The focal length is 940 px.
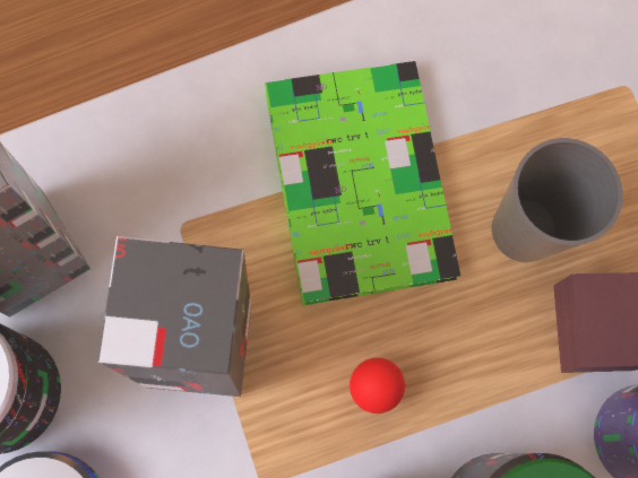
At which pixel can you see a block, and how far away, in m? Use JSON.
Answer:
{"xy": [605, 322], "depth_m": 0.665}

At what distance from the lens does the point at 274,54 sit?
2.455 feet

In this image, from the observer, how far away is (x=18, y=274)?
61.7 cm

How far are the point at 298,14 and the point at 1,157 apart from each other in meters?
0.805

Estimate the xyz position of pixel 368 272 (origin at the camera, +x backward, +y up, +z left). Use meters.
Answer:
(-0.695, -0.025, -0.036)

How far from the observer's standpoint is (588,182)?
654mm

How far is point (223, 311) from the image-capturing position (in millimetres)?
502

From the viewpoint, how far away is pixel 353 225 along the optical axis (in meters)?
0.702

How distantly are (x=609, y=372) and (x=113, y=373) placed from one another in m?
0.367

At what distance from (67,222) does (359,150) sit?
8.88 inches

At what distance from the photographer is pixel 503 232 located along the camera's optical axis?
67.8 cm

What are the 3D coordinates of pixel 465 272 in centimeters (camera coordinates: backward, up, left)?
(-71.6, -2.6, -11.1)

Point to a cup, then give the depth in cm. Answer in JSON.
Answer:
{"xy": [557, 200], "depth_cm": 70.4}

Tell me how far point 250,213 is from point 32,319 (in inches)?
6.98

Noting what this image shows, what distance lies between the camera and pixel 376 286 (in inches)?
27.28

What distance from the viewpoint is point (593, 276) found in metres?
0.672

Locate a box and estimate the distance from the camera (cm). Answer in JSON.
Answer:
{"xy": [178, 316], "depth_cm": 50.0}
